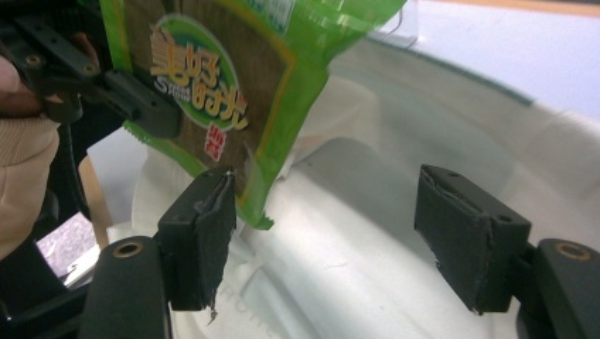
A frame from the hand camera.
Comparing how far the spot at (94, 34) and the spot at (227, 51) are from the camera, the farther is the spot at (94, 34).
Comparing how far the white cloth bag near (368, 233) and the snack bag near (234, 91) are from the camera, the farther is the white cloth bag.
Comparing how far the spot at (218, 130) and the spot at (31, 160) are from the camera, the farther is the spot at (31, 160).
Comparing how far the spot at (34, 82) and the spot at (456, 41) are from the camera, the farther is the spot at (456, 41).
In camera coordinates, the spot at (351, 157) has a depth of 0.282 m.
The real-world distance between the snack bag near (234, 91) and the white cloth bag near (368, 233) is approximately 0.155 m.
